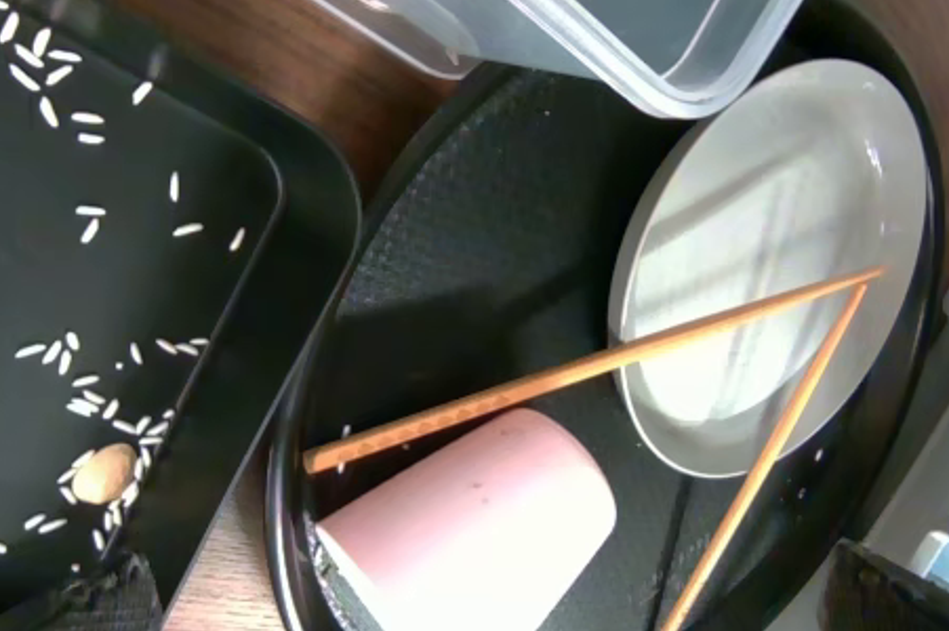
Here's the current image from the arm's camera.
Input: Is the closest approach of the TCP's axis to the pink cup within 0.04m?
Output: No
